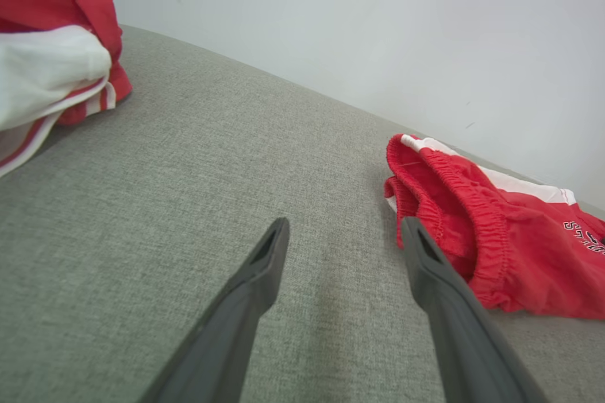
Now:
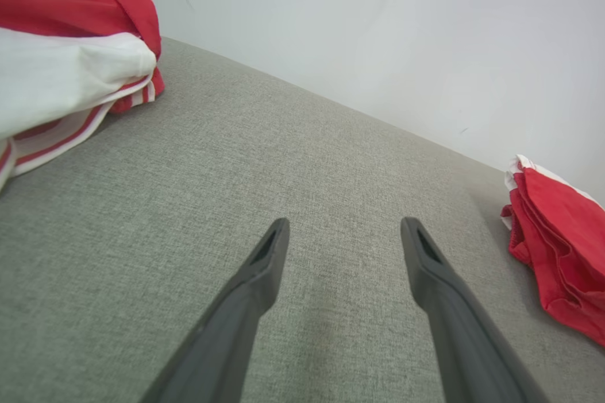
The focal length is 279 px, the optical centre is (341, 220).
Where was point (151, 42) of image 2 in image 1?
[107, 37]
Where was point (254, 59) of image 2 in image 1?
[244, 52]
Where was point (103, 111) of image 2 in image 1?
[47, 124]
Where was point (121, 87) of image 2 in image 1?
[68, 94]
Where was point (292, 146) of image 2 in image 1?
[283, 157]
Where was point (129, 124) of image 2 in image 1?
[84, 138]
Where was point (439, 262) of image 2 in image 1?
on the gripper
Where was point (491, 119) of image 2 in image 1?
[498, 114]
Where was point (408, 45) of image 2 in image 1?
[411, 35]
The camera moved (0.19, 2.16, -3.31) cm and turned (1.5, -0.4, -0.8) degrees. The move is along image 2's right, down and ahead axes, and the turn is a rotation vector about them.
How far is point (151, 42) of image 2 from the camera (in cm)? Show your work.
In image 1: (107, 37)
Lens distortion: too large to triangulate
Depth ≈ 18.5 cm
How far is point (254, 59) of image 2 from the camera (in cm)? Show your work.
In image 1: (244, 52)
Lens distortion: small
Corrected for the turn = (244, 52) rotated by (-1.5, 0.4, 0.8) degrees = (250, 61)
Disparity in x = 250 - 254 = -4 px, too small to triangulate
Depth ≈ 50.6 cm
